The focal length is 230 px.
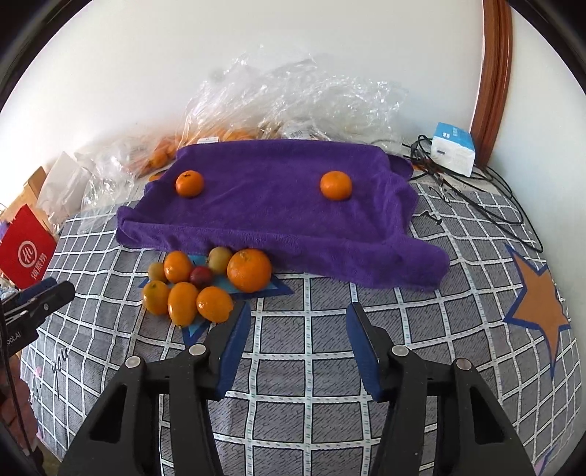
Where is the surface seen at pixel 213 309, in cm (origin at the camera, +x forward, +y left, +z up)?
(17.4, 6.9, -5.0)

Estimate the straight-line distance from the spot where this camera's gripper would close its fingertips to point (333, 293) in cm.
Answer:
7.8

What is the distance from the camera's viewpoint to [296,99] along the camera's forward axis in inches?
13.99

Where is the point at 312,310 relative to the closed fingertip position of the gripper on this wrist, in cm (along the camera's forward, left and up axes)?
(6.2, -1.2, -1.7)

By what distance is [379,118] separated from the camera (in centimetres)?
35.2

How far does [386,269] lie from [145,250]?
283mm

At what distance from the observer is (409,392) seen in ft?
0.17

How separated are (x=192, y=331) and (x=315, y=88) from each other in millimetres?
420

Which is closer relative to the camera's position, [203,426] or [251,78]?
[203,426]

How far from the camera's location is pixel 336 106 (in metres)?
0.35

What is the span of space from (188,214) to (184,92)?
33.4cm

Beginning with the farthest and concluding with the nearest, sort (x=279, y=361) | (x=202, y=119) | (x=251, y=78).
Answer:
(x=202, y=119), (x=251, y=78), (x=279, y=361)

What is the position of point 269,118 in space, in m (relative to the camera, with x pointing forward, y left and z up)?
(0.376, 0.054, 0.249)

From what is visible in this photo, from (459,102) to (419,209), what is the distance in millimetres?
393

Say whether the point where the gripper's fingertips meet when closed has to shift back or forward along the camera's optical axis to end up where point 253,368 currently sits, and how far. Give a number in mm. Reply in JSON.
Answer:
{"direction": "forward", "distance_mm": 30}

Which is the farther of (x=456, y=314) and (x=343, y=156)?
(x=343, y=156)

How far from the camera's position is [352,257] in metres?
0.19

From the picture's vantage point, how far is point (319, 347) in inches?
6.67

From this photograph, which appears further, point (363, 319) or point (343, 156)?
point (343, 156)

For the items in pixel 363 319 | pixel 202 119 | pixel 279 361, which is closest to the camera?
pixel 363 319

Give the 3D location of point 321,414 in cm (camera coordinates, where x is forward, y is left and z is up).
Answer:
(13.3, -1.8, -12.2)

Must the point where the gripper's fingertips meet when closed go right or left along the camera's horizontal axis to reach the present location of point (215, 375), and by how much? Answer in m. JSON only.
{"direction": "left", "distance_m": 0.029}

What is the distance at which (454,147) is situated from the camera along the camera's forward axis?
0.30 metres

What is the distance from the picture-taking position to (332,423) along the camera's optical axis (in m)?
0.13

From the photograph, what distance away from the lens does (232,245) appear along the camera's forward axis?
0.692ft

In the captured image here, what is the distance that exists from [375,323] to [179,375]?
0.16 metres

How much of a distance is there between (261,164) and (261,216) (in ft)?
0.40
